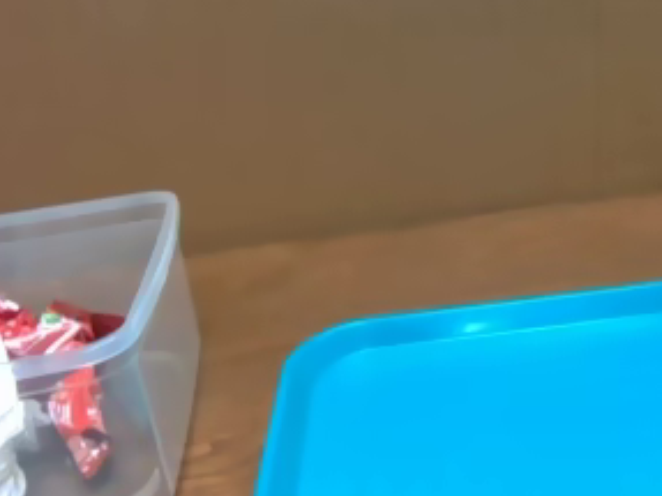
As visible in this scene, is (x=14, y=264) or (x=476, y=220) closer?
(x=14, y=264)

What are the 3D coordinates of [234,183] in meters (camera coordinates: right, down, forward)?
(-0.073, -0.050, 0.630)

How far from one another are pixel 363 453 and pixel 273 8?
34.5 cm

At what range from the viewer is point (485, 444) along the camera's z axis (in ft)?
1.170

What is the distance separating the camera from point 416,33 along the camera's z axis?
571 millimetres

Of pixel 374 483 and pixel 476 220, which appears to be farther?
pixel 476 220

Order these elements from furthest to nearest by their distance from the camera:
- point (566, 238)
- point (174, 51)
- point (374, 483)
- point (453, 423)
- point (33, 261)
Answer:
point (174, 51) → point (566, 238) → point (33, 261) → point (453, 423) → point (374, 483)

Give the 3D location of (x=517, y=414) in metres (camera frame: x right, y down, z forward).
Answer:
(0.097, 0.086, 0.374)

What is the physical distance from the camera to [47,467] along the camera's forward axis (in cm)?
34.2

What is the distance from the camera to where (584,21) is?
0.559 m

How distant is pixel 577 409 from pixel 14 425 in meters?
0.255

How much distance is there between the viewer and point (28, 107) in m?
0.619

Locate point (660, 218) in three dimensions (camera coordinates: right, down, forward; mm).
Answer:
(259, -25, 558)

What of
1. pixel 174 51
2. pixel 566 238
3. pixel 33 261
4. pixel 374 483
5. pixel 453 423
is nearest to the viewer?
pixel 374 483

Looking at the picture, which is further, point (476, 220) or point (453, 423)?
point (476, 220)

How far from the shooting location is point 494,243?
56.7 cm

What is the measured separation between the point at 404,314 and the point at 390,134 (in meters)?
0.196

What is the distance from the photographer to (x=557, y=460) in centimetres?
33.6

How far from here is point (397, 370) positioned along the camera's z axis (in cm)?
42.9

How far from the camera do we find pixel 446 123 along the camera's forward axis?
59.8 centimetres

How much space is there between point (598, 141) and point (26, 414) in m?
0.463

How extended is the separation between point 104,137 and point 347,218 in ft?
0.635

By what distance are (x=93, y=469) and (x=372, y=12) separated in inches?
14.73
